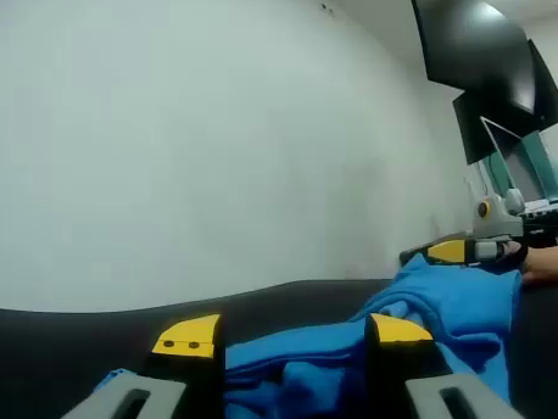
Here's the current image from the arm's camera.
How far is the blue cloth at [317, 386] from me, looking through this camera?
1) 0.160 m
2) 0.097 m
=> 2) 0.097 m
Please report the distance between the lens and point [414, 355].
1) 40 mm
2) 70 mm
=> 2) 70 mm
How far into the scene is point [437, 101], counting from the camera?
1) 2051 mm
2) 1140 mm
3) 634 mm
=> 1) 2051 mm
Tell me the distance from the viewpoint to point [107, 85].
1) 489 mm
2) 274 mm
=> 1) 489 mm
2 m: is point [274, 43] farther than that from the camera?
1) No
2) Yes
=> 1) No
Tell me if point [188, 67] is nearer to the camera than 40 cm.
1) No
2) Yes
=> 1) No
